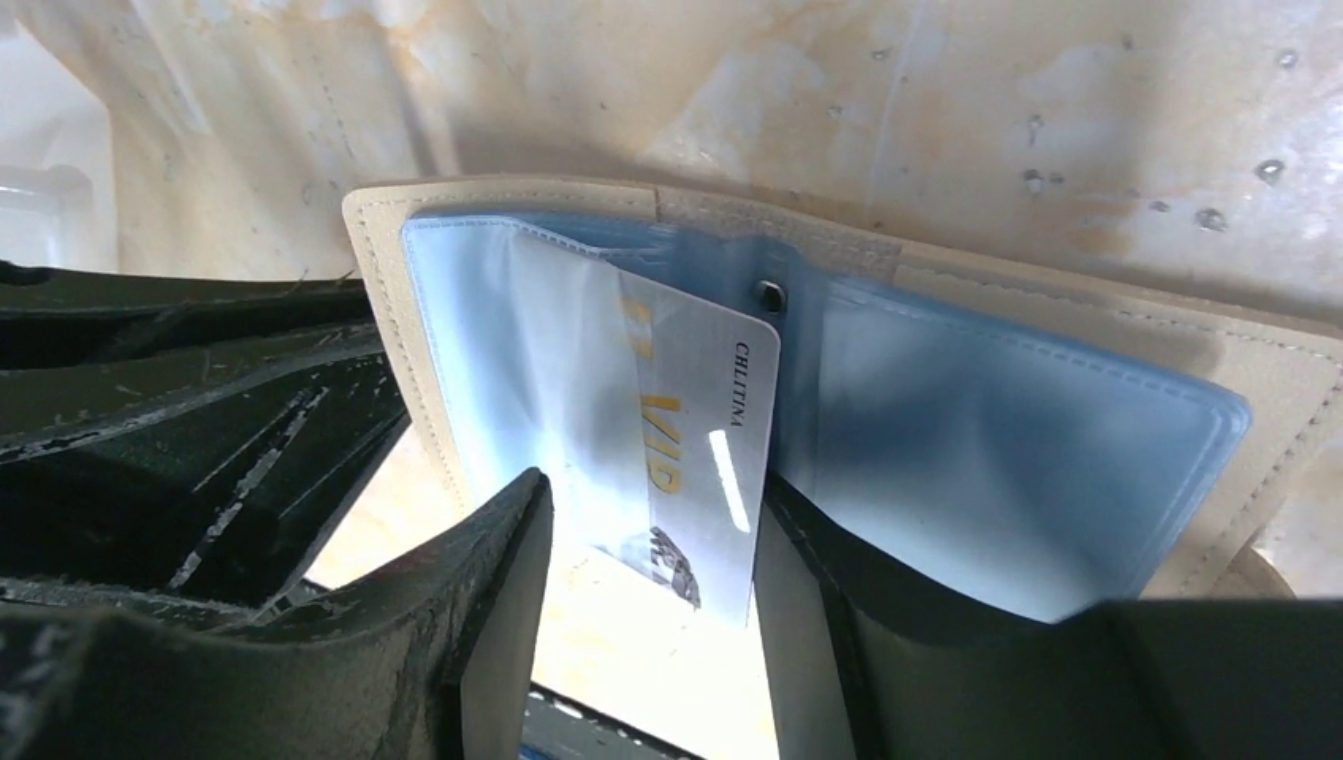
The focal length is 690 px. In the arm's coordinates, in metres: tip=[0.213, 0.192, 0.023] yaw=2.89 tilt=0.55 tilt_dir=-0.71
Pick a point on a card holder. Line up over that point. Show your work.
Card holder: pixel (1000, 447)
Going straight down, the gripper lands at: (654, 478)
Error right in the picture: about 0.061 m
Error up in the picture: about 0.035 m
Picture right, in the arm's axes = (cos(yaw), sin(yaw)) = (cos(2.89), sin(2.89)) = (-0.969, 0.249)
Picture up, in the arm's axes = (-sin(yaw), cos(yaw)) = (-0.249, -0.969)
Move = error right * picture right + error up * picture up = 0.061 * (-0.969, 0.249) + 0.035 * (-0.249, -0.969) = (-0.068, -0.019) m
New position = tip + move = (0.213, 0.192) + (-0.068, -0.019) = (0.145, 0.173) m
Distance to move = sqrt((-0.068)^2 + (-0.019)^2) = 0.071 m
Lined up already (within 0.02 m)? 0.071 >= 0.02, so no
